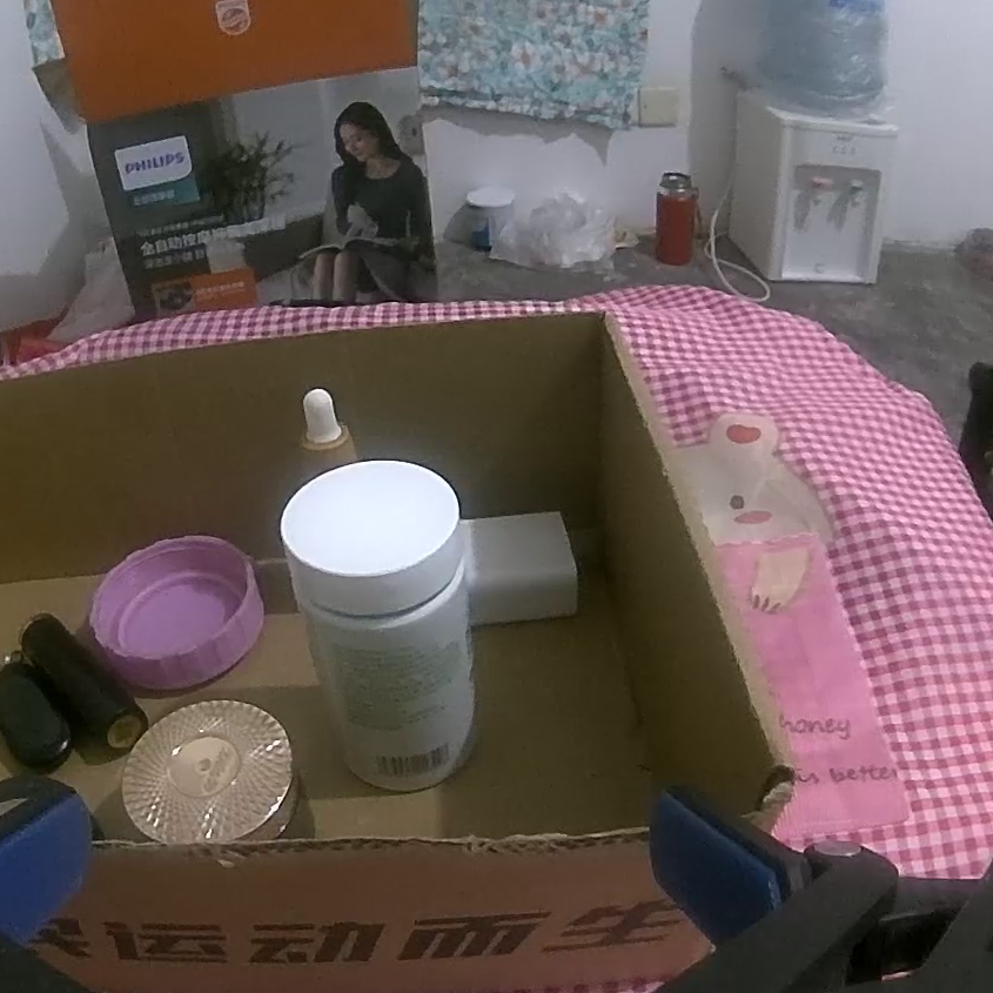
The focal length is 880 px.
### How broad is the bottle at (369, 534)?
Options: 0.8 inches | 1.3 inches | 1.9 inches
1.9 inches

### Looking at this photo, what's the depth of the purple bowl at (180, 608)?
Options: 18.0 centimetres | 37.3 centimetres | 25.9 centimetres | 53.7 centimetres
37.3 centimetres

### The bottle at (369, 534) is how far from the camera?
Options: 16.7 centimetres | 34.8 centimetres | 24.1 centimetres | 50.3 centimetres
24.1 centimetres

